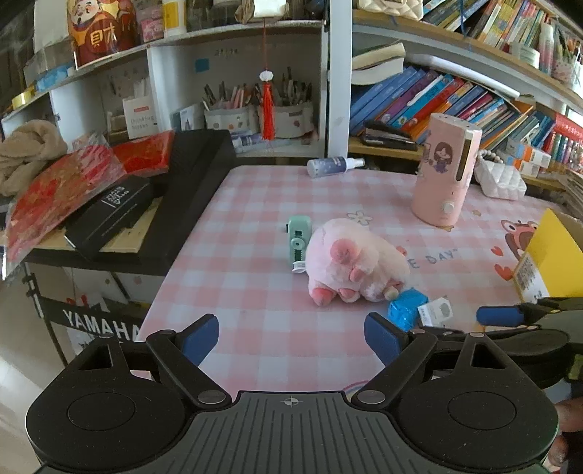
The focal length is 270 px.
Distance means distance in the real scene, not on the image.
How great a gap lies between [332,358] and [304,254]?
0.392 ft

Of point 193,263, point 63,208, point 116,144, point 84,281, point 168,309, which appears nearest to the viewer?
point 168,309

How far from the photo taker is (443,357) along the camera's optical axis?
0.272 feet

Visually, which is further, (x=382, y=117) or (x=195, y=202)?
(x=382, y=117)

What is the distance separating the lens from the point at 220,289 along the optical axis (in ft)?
0.972

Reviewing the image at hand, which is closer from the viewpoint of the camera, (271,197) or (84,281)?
(271,197)

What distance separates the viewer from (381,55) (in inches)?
16.84

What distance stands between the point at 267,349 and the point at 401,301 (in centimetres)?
13.7

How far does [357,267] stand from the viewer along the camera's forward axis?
0.236m

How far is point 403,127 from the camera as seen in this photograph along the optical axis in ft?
1.791

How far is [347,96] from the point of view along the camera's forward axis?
44.4cm

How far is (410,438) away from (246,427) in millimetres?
35

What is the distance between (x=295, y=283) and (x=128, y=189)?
298 mm

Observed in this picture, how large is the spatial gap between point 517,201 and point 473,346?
25.03 inches

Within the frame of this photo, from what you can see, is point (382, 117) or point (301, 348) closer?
point (301, 348)

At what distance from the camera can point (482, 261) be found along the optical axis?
0.324 m

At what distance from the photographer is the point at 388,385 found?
6.4cm

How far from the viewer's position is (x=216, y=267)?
1.061 feet

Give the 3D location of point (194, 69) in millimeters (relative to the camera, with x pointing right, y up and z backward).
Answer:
(-298, 548, -647)

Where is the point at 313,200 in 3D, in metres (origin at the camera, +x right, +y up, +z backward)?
(0.033, 0.084, -0.440)

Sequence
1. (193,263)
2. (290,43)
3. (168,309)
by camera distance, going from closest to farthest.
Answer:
(168,309), (193,263), (290,43)

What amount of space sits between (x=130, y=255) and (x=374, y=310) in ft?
1.059

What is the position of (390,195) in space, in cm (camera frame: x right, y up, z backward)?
(17.3, 9.9, -45.5)
